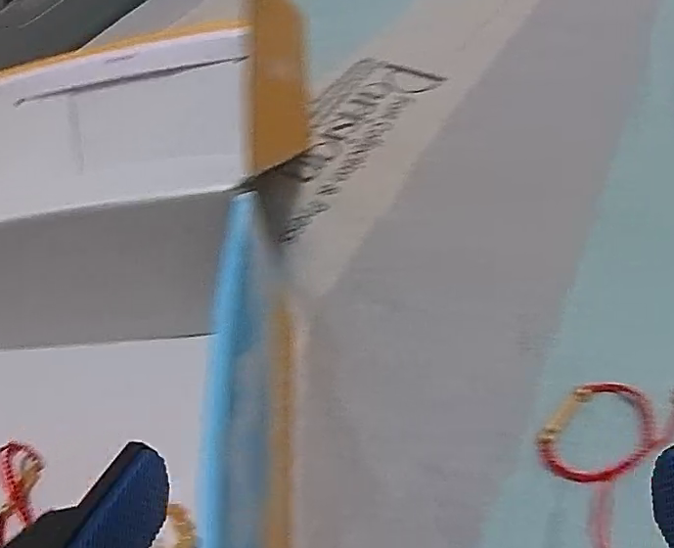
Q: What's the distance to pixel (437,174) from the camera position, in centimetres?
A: It's 47.1 centimetres away.
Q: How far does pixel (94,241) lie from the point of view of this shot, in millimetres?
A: Around 331 millimetres.
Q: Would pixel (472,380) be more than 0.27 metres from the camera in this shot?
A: yes
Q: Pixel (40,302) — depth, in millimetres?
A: Depth: 373 millimetres.
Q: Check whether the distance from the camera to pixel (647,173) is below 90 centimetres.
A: yes
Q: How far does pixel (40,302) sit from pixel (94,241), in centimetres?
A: It comes to 8.2 centimetres.
